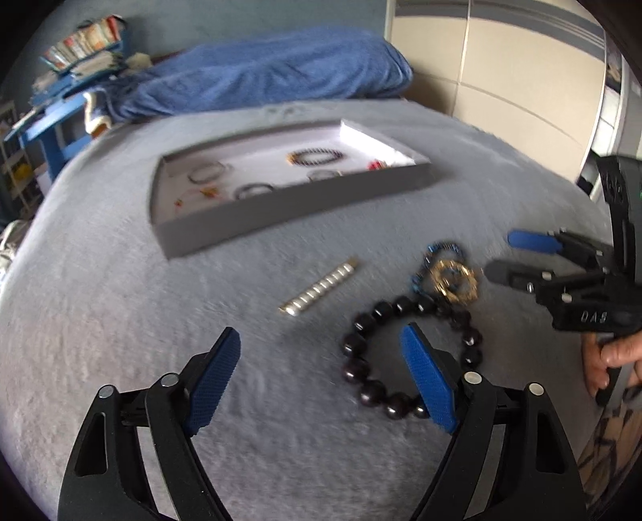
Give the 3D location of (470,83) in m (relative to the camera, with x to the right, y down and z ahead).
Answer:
(0.891, -1.087, 0.972)

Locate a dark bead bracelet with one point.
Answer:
(373,357)

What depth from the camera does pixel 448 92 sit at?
1.15m

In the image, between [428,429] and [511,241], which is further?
[511,241]

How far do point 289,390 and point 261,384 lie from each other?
0.01 metres

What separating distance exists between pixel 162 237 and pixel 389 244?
0.18 metres

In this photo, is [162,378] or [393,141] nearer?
[162,378]

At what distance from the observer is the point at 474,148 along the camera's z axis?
471 mm

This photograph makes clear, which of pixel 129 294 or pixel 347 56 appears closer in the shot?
pixel 129 294

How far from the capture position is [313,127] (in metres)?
0.35

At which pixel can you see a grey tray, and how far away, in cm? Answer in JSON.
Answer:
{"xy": [289, 213], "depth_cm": 20.4}

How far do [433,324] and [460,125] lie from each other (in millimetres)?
839

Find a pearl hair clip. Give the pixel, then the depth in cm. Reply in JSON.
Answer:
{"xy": [319, 291], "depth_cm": 15.9}

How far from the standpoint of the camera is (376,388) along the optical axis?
0.353 feet

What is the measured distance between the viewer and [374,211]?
0.23m

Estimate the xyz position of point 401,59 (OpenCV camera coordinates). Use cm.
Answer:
(36.6, -94.0, 78.9)

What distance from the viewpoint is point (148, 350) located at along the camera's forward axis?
0.394ft

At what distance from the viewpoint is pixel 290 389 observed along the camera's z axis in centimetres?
11.4

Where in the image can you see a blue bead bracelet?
[441,251]

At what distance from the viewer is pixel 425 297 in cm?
15.0

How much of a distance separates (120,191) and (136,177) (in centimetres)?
4.3

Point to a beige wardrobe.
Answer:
(501, 80)

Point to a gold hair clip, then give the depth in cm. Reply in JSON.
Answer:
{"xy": [453, 279], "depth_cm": 16.9}
